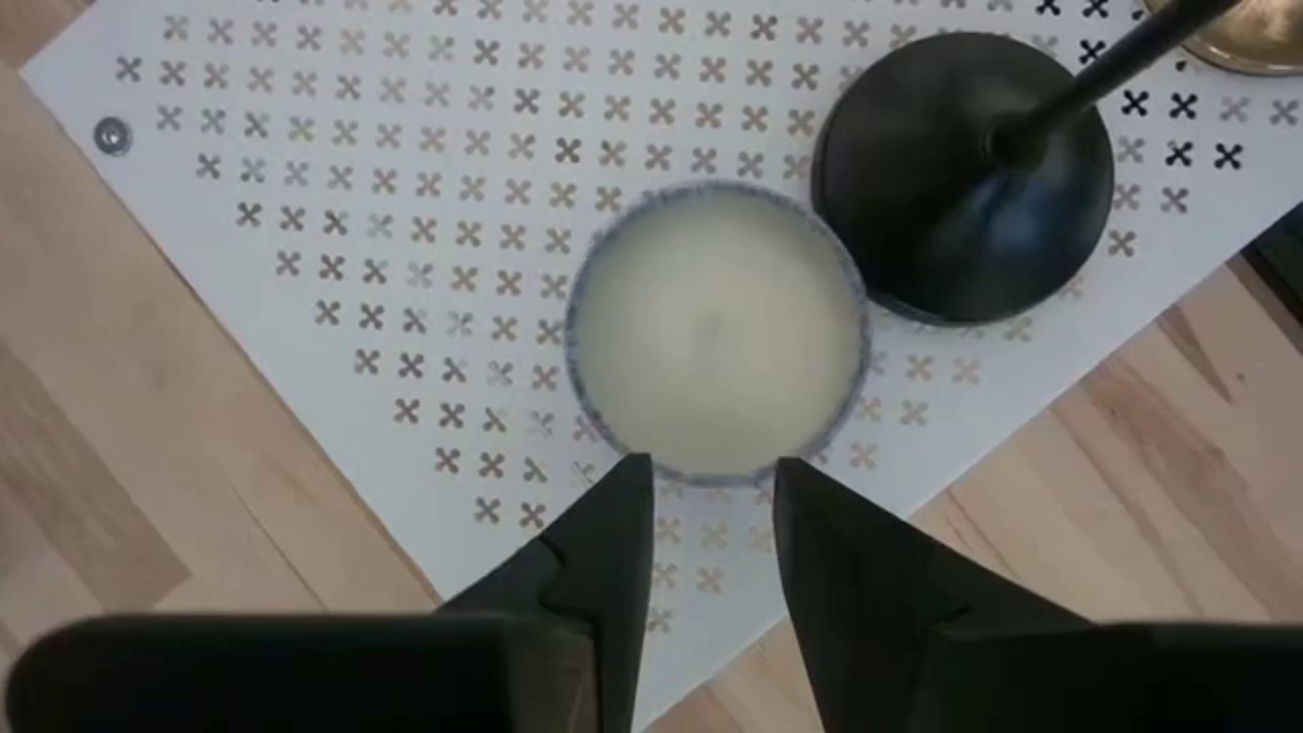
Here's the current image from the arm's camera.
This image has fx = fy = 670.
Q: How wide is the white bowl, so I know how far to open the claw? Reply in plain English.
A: Maybe 0.060m.
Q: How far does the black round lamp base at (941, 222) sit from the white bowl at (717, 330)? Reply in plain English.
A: I'd say 0.055m.
